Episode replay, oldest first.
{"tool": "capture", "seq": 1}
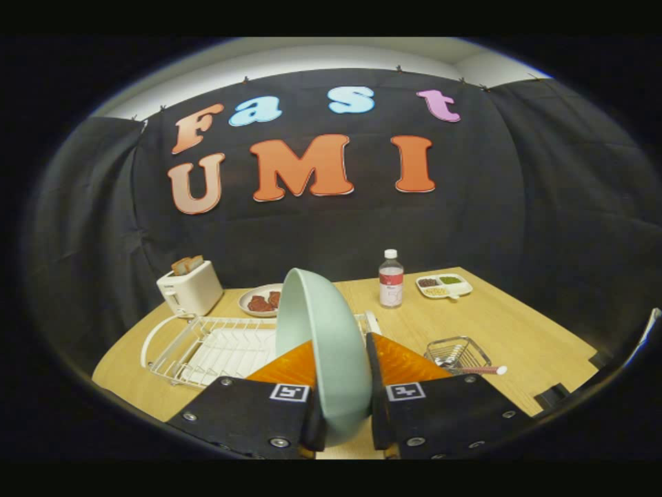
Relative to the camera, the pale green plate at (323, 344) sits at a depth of 0.092 meters.
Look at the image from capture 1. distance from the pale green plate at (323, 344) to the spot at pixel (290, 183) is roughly 0.751 meters
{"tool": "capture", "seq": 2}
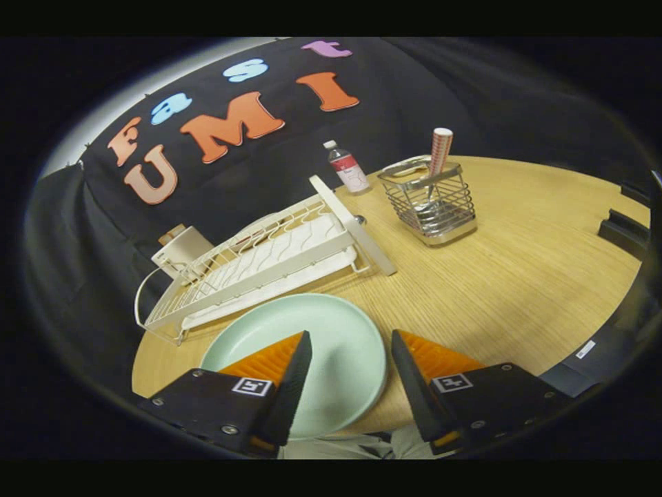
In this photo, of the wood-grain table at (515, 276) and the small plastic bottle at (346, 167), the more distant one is the small plastic bottle.
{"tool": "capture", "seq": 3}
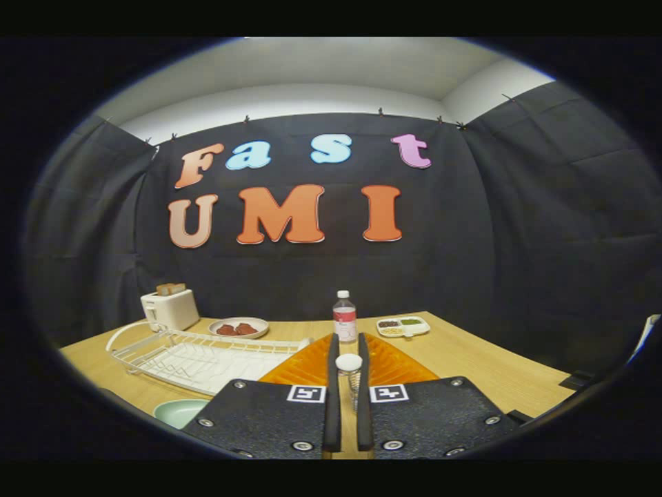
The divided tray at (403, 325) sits 0.671 meters from the camera.
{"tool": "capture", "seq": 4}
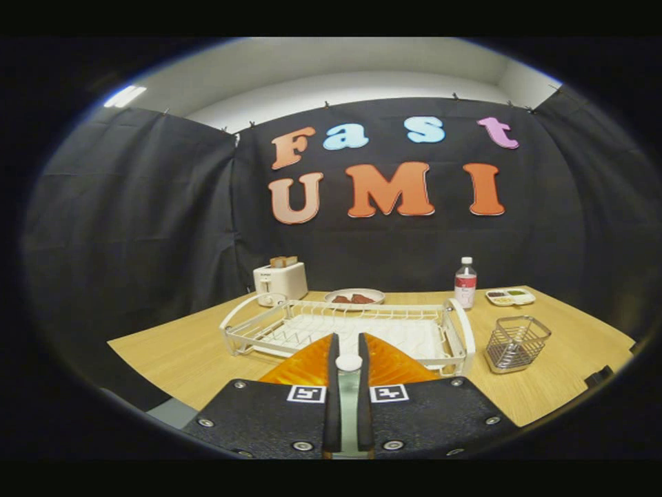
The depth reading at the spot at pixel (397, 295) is 0.823 meters.
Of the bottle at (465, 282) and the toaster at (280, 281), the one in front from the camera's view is the bottle.
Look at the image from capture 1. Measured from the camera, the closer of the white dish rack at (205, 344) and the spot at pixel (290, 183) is the white dish rack at (205, 344).
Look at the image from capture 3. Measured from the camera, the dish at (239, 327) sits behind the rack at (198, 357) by 0.262 meters.
